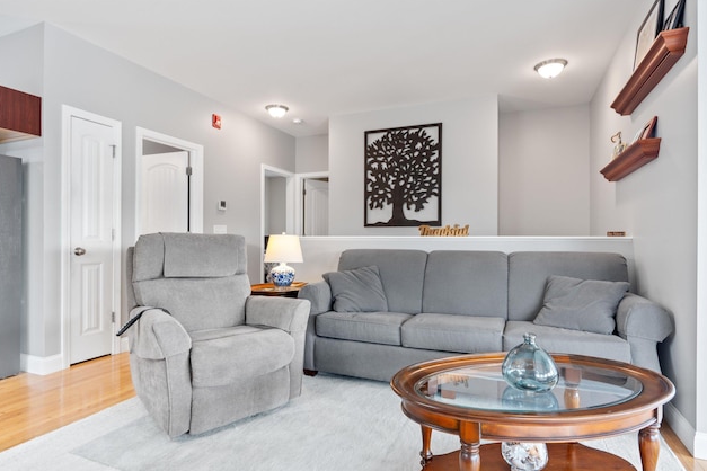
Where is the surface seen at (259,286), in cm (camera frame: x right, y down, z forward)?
(-88, 48, 411)

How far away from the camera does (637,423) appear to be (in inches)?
49.6

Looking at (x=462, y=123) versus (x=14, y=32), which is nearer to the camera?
(x=14, y=32)

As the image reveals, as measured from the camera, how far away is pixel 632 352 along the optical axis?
236 centimetres

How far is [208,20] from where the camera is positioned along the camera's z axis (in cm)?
318

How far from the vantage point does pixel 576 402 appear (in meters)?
1.33

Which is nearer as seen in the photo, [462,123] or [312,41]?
[312,41]

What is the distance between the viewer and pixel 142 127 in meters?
3.99

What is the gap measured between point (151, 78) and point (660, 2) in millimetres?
3987

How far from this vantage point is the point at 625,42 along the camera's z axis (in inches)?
133

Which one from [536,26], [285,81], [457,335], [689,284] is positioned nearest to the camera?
[689,284]

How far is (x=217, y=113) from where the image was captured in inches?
193

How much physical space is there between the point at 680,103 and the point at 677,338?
46.7 inches

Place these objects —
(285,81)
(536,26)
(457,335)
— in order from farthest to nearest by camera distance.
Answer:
(285,81)
(536,26)
(457,335)

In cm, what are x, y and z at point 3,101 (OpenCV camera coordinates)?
(-239, -91, 298)

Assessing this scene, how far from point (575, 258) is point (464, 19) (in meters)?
1.91

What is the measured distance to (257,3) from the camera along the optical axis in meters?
2.96

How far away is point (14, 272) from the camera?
318cm

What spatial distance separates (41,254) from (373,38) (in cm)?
300

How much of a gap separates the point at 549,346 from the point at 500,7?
2.27 metres

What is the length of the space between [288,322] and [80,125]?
7.90ft

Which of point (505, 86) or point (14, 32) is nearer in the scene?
point (14, 32)

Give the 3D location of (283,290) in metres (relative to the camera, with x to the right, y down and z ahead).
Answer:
(-0.60, 0.47, 3.77)
